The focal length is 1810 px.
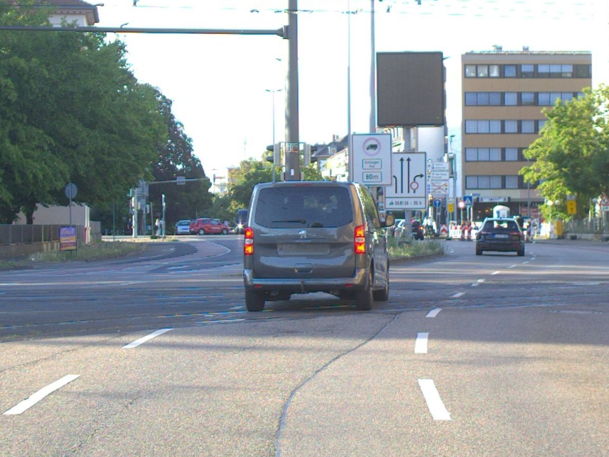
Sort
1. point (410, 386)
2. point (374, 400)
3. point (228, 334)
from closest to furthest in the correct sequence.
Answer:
point (374, 400)
point (410, 386)
point (228, 334)

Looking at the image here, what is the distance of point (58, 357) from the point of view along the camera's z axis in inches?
674

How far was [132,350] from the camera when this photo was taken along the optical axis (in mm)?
17943

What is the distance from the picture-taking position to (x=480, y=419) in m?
12.7

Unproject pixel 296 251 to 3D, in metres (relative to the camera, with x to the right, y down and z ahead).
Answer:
(-0.11, 0.32, 25.53)

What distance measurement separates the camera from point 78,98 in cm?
7462

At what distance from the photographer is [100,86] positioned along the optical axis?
72813mm

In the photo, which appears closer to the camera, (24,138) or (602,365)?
(602,365)

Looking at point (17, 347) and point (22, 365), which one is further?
point (17, 347)

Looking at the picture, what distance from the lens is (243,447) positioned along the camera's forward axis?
11.2 metres

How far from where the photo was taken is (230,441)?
37.5 ft

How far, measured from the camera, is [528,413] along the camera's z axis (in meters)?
13.2

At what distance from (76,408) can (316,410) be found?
175cm

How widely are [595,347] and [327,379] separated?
4.72 metres

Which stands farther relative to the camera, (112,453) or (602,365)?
(602,365)

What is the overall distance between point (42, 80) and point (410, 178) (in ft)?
58.1

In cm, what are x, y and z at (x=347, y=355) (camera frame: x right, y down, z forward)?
(42, 125, 1794)

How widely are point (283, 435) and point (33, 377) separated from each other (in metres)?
4.17

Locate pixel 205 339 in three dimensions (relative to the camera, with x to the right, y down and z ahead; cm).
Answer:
(-107, 120, 1960)

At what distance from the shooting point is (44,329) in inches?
834

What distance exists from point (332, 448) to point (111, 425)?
179cm

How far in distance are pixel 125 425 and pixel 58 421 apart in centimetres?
51

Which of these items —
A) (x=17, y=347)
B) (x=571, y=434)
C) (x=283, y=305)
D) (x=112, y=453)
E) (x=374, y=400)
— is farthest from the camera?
(x=283, y=305)
